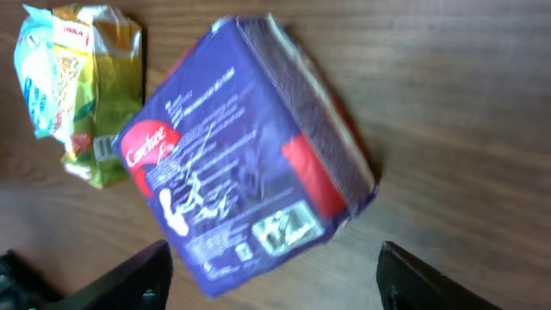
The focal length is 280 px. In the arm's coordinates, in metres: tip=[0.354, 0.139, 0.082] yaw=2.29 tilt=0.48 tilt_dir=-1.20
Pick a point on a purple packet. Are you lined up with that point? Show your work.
Purple packet: at (239, 153)
Where the gripper would land: (306, 214)
Offset right in the image: about -0.033 m
Offset up in the image: about 0.024 m
Image right, in the arm's axes = (cos(yaw), sin(yaw)) = (cos(2.29), sin(2.29)) = (-0.659, 0.752)
Image up, in the arm's axes = (-sin(yaw), cos(yaw)) = (-0.752, -0.659)
Move = offset right * image right + offset up * image up = -0.033 * (-0.659, 0.752) + 0.024 * (-0.752, -0.659) = (0.004, -0.041) m
New position = tip + move = (0.354, 0.139) + (0.004, -0.041) = (0.358, 0.098) m
Distance to move = sqrt(0.004^2 + (-0.041)^2) = 0.041 m
Lined up (within 0.02 m)? 0.041 >= 0.02, so no
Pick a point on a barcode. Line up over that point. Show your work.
Barcode: at (104, 151)
Where the gripper would land: (306, 214)
Offset right in the image: about -0.182 m
Offset up in the image: about -0.001 m
Image right, in the arm's axes = (cos(yaw), sin(yaw)) = (cos(2.29), sin(2.29)) = (-0.659, 0.752)
Image up, in the arm's axes = (-sin(yaw), cos(yaw)) = (-0.752, -0.659)
Move = offset right * image right + offset up * image up = -0.182 * (-0.659, 0.752) + (-0.001) * (-0.752, -0.659) = (0.121, -0.136) m
New position = tip + move = (0.354, 0.139) + (0.121, -0.136) = (0.475, 0.003) m
Distance to move = sqrt(0.121^2 + (-0.136)^2) = 0.182 m
Already lined up (within 0.02 m)? 0.182 >= 0.02, so no
